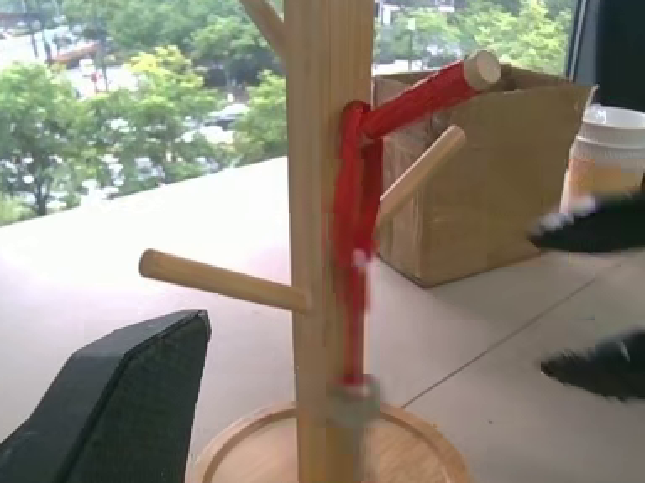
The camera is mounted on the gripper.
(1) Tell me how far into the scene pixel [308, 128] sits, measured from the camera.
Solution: 21.5 cm.
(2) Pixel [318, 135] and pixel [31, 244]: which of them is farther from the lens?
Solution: Pixel [31, 244].
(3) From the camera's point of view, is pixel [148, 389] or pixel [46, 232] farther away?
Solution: Pixel [46, 232].
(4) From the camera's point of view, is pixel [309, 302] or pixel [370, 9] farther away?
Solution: Pixel [309, 302].
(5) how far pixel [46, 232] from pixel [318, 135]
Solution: 45.0 cm.
